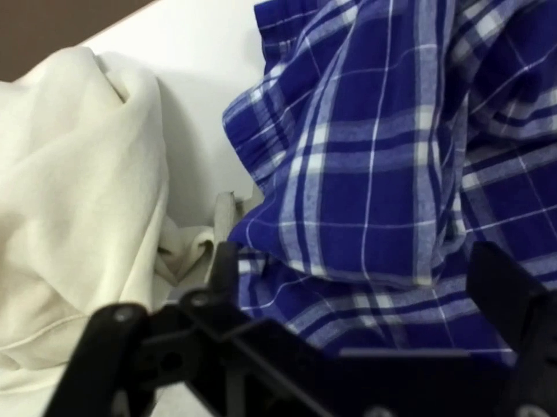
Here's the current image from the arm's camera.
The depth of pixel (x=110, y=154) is 26.0 centimeters.
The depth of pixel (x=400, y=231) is 19.1 centimeters.
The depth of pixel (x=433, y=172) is 18.6 centimeters.
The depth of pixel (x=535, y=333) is 9.4 centimeters.
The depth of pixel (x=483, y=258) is 14.8 centimeters.
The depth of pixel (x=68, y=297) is 25.9 centimeters.
